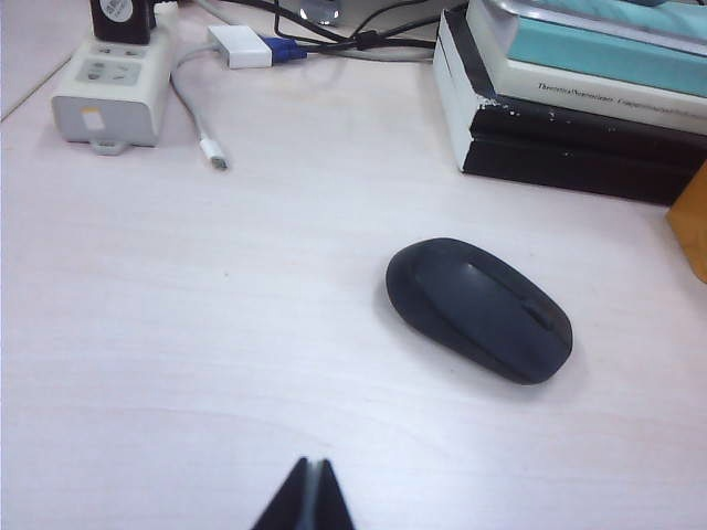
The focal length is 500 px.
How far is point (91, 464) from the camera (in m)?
0.176
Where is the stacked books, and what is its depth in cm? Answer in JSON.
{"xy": [574, 99], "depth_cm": 36.1}
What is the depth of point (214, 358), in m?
0.215
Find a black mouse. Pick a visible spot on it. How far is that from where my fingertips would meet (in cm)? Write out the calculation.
Where the fingertips would meet: pixel (313, 467), depth ≈ 9.5 cm
Black mouse: pixel (479, 310), depth ≈ 22.5 cm
Forward = object depth - fingertip depth = 22.5 - 9.5 = 13.0 cm
Right of the fingertips ≈ 6.2 cm
Down from the fingertips ≈ -1.8 cm
Total distance = sqrt(forward^2 + right^2 + down^2) = sqrt(13.0^2 + 6.2^2 + (-1.8)^2) = 14.5 cm
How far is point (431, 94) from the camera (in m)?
0.441
